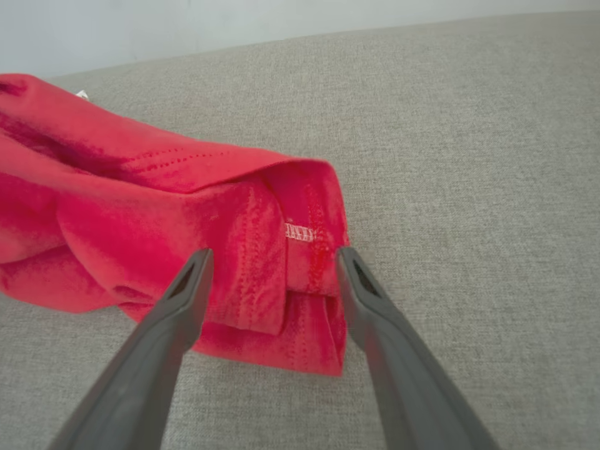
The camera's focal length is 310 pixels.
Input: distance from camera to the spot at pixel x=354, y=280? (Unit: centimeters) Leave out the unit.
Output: 9.3
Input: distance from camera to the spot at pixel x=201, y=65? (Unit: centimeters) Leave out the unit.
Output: 28.5
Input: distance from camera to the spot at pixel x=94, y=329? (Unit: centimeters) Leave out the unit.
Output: 14.7
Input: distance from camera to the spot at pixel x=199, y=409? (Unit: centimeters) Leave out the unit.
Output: 12.3
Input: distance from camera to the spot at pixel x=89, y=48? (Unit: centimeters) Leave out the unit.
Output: 44.8
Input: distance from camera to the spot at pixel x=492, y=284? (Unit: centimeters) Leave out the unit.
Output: 13.6
